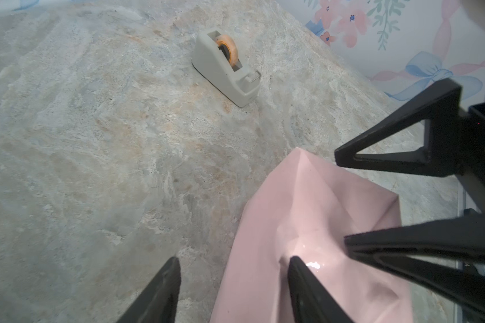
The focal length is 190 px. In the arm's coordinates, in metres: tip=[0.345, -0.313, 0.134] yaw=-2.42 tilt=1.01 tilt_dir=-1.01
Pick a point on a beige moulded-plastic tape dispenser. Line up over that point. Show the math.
Beige moulded-plastic tape dispenser: at (220, 62)
Where the gripper would land: (203, 270)
Error right in the picture ≈ 0.000 m
Error up in the picture ≈ 0.256 m
Picture right, in the arm's axes = (cos(yaw), sin(yaw)) = (cos(-2.42), sin(-2.42)) = (-0.751, -0.661)
Picture up, in the arm's axes = (-sin(yaw), cos(yaw)) = (0.661, -0.751)
Move = error right × picture right + error up × picture up = 0.000 × (-0.751, -0.661) + 0.256 × (0.661, -0.751) = (0.169, -0.192) m
Target = tip + move = (0.345, -0.313) + (0.169, -0.192) = (0.514, -0.505) m
Distance to move = √(0.169² + (-0.192)²) = 0.256 m
Already lined up (within 0.02 m)? 0.256 ≥ 0.02, so no
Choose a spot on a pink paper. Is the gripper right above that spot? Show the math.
Pink paper: at (313, 203)
Where the gripper would land: (203, 270)
Error right in the picture ≈ 0.048 m
Error up in the picture ≈ 0.031 m
Picture right, in the arm's axes = (cos(yaw), sin(yaw)) = (cos(-2.42), sin(-2.42)) = (-0.751, -0.661)
Picture up, in the arm's axes = (-sin(yaw), cos(yaw)) = (0.661, -0.751)
Move = error right × picture right + error up × picture up = 0.048 × (-0.751, -0.661) + 0.031 × (0.661, -0.751) = (-0.016, -0.055) m
Target = tip + move = (0.345, -0.313) + (-0.016, -0.055) = (0.329, -0.368) m
Distance to move = √((-0.016)² + (-0.055)²) = 0.057 m
Lined up (within 0.02 m)? 0.057 ≥ 0.02, so no
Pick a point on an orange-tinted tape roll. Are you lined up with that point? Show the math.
Orange-tinted tape roll: at (224, 39)
Where the gripper would land: (203, 270)
Error right in the picture ≈ 0.001 m
Error up in the picture ≈ 0.281 m
Picture right, in the arm's axes = (cos(yaw), sin(yaw)) = (cos(-2.42), sin(-2.42)) = (-0.751, -0.661)
Picture up, in the arm's axes = (-sin(yaw), cos(yaw)) = (0.661, -0.751)
Move = error right × picture right + error up × picture up = 0.001 × (-0.751, -0.661) + 0.281 × (0.661, -0.751) = (0.185, -0.212) m
Target = tip + move = (0.345, -0.313) + (0.185, -0.212) = (0.530, -0.525) m
Distance to move = √(0.185² + (-0.212)²) = 0.281 m
Lined up (within 0.02 m)? 0.281 ≥ 0.02, so no
